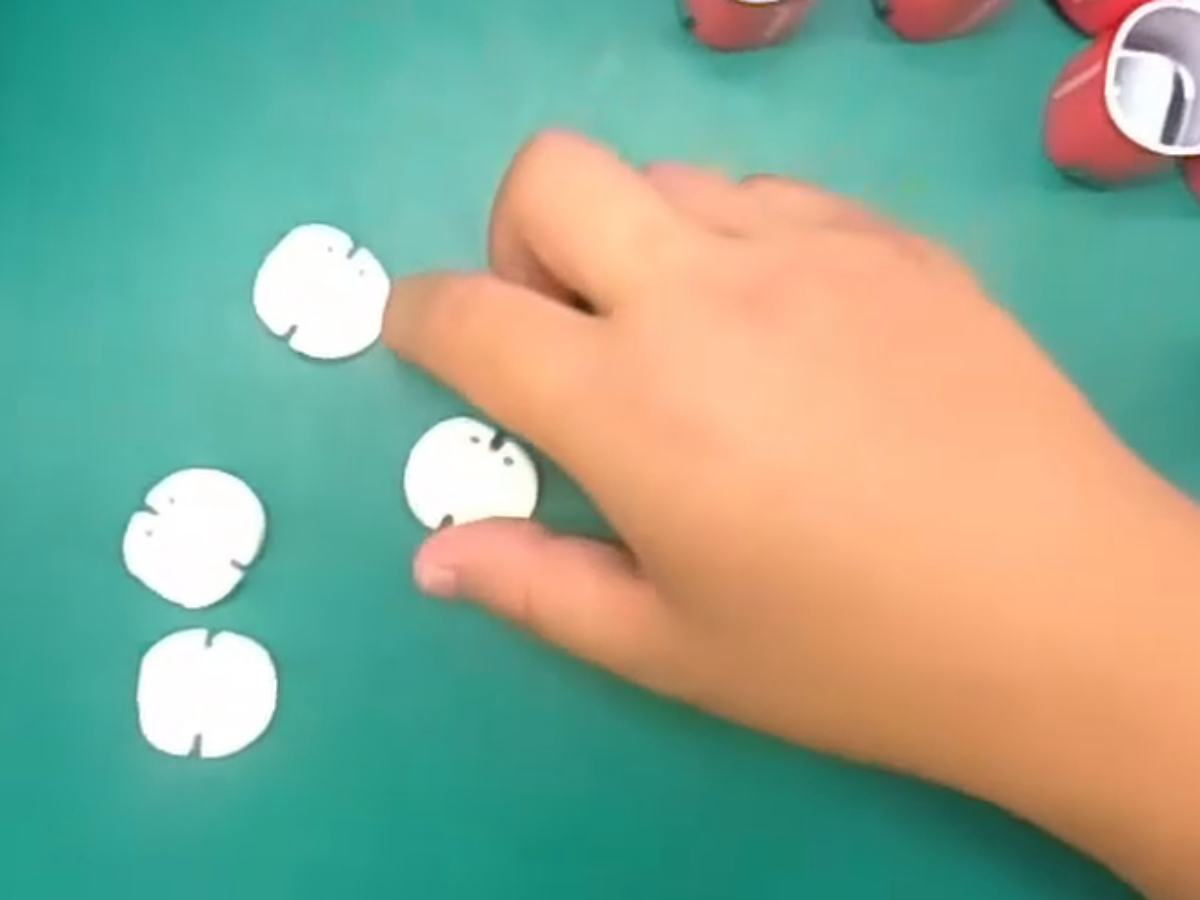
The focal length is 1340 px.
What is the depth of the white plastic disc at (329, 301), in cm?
28.5
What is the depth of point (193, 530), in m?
0.280
